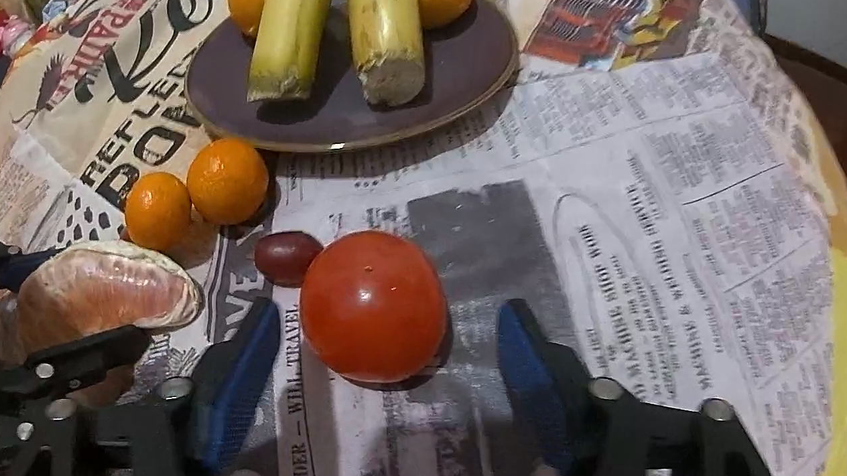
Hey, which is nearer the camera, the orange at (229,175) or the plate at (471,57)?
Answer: The orange
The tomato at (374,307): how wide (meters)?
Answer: 0.045 meters
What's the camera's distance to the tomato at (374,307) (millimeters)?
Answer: 114 millimeters
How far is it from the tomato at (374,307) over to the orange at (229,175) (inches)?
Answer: 3.4 inches
